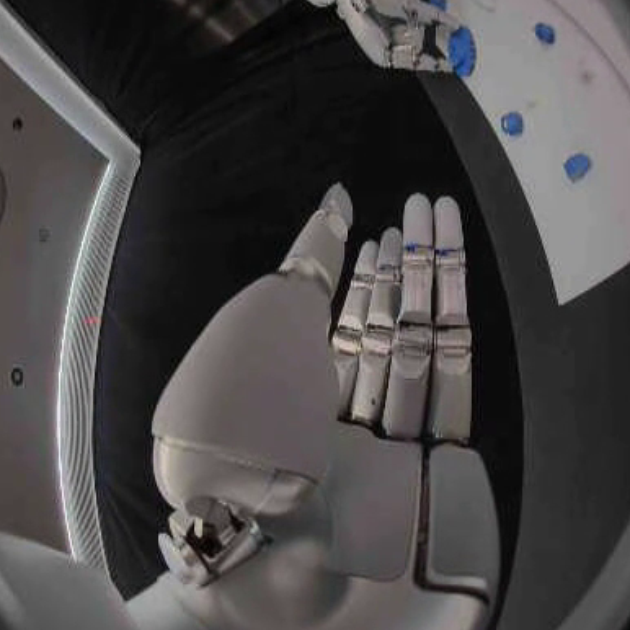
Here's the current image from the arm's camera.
Pixel (165,128) sits deeper in the scene than pixel (454,181), by 0.504 m.
Measured in 3D, the distance from pixel (230,175) to pixel (315,46) is 0.797 m.
Pixel (480,292) lies at roughly 0.458 m from the camera.
The camera's distance to pixel (315,46) comes out to 0.848 m.
